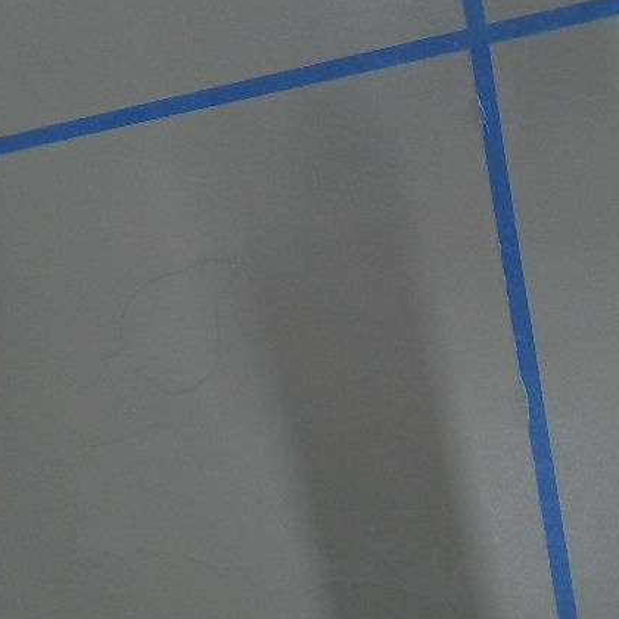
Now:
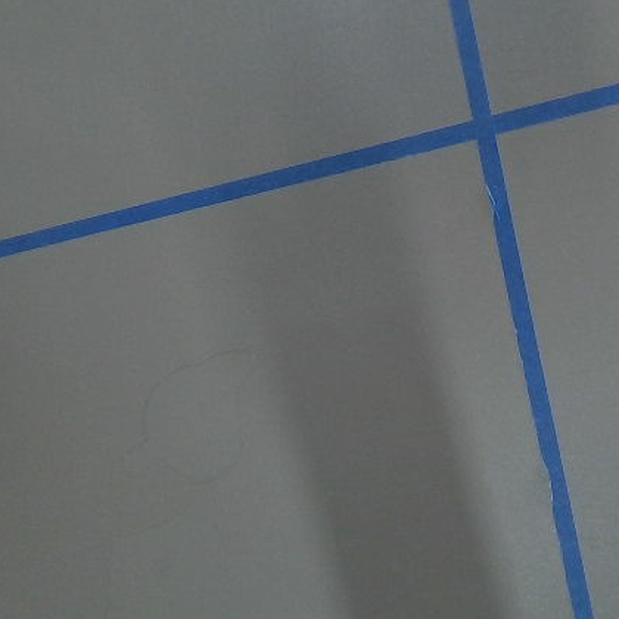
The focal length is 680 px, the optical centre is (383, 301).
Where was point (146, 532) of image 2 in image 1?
[120, 442]
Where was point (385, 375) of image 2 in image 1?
[366, 288]
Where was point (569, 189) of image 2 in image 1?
[561, 102]
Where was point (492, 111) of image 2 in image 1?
[488, 19]
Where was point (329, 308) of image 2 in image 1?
[313, 219]
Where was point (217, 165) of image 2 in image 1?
[205, 68]
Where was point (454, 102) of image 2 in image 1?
[449, 9]
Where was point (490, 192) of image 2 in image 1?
[480, 103]
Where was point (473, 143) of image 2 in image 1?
[466, 52]
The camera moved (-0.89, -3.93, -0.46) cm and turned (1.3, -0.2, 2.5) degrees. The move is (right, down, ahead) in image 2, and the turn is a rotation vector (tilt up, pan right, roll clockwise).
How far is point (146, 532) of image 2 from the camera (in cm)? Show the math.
Same point in image 1: (120, 442)
Lens distortion: small
Without the rotation = (120, 442) rotated by (-1.3, 0.2, -2.5) degrees = (128, 469)
Parallax in y = 469 − 532 = -63 px
Pixels from centre = 469 − 301 = 168 px
Depth = (focal length × move down − pixels from centre × move ahead) ÷ parallax = (680 × (-3.93) − 168 × (-0.46)) ÷ (-63) = (-2672.4 − (-77.28)) ÷ (-63) = -2595.12 ÷ (-63) = 41.2 cm
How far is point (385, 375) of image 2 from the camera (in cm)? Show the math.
Same point in image 1: (366, 288)
Lens distortion: small
Without the rotation = (366, 288) rotated by (-1.3, 0.2, -2.5) degrees = (368, 304)
Parallax in y = 304 − 375 = -71 px
Pixels from centre = 304 − 301 = 3 px
Depth = (focal length × move down − pixels from centre × move ahead) ÷ parallax = (680 × (-3.93) − 3 × (-0.46)) ÷ (-71) = (-2672.4 − (-1.38)) ÷ (-71) = -2671.02 ÷ (-71) = 37.6 cm
